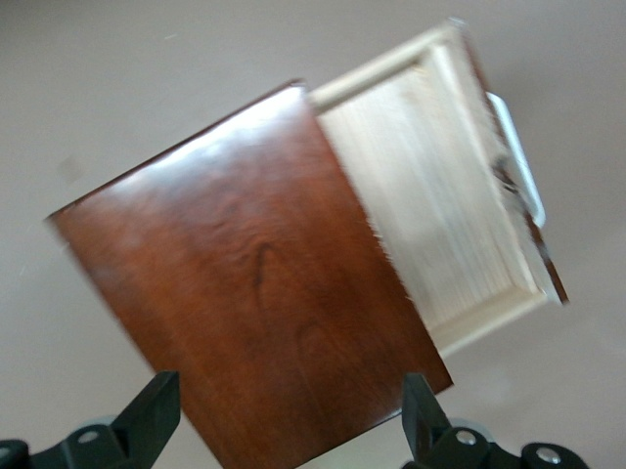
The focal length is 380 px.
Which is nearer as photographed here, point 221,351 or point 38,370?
point 221,351

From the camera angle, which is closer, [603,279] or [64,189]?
[64,189]

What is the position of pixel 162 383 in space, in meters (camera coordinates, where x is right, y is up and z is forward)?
(-0.056, -0.053, 0.137)

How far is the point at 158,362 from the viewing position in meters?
0.366

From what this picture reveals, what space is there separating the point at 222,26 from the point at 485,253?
454 millimetres

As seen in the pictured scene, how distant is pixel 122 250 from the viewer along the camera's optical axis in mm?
344

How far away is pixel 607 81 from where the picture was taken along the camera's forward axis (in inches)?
21.82

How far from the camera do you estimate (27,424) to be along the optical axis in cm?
58.9

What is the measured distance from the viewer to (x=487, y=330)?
0.437 m

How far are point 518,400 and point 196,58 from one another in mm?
743

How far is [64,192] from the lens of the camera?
1.740 feet

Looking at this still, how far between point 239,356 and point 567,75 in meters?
0.595

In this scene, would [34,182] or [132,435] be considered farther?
[34,182]

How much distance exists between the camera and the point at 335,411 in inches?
15.38

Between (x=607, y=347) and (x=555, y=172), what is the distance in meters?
0.321

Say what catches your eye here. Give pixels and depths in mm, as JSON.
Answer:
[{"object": "box", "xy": [255, 283], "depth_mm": 358}, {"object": "drawer", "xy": [440, 195], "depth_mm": 451}]

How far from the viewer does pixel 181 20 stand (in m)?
0.499

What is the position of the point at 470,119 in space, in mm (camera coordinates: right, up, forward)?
(162, 125, 394)
